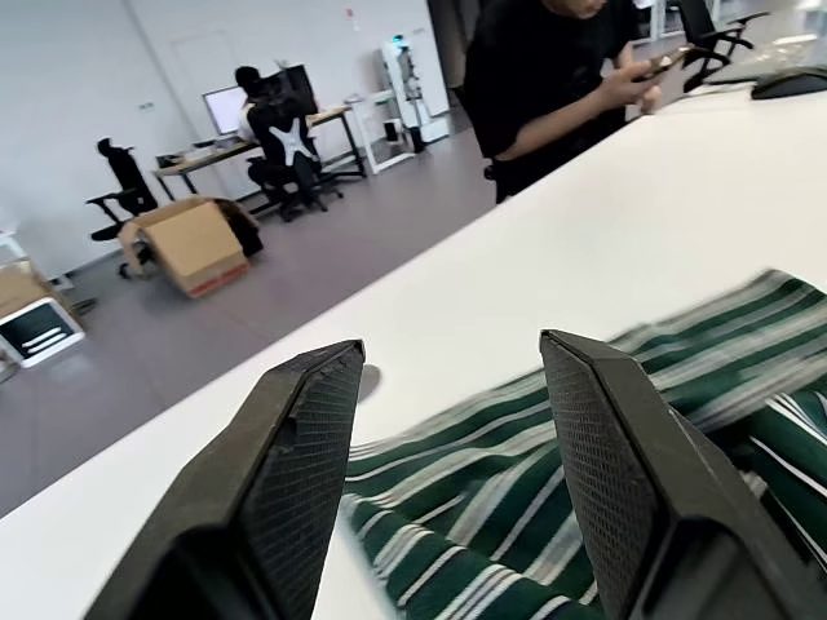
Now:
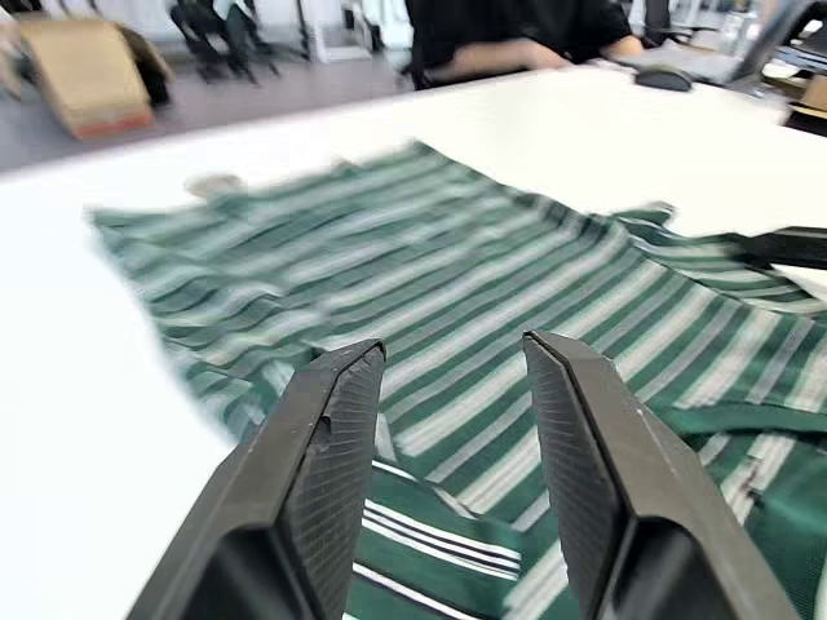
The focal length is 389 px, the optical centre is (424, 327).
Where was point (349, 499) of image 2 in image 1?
on the gripper
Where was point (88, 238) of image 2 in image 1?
hidden
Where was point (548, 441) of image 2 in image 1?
on the gripper
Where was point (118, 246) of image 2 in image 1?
hidden
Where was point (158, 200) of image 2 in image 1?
hidden
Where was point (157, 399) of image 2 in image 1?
out of view
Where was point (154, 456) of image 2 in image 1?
out of view
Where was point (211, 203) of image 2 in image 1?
hidden
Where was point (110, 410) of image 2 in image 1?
out of view
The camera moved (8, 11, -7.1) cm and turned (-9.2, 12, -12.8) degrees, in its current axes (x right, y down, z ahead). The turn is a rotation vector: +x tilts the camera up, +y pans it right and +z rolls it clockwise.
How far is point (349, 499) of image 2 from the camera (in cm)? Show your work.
In image 1: it moves with the camera, so can't triangulate
Depth ≈ 7.2 cm
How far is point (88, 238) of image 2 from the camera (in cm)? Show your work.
In image 1: hidden, so can't triangulate
Depth ≈ 31.6 cm
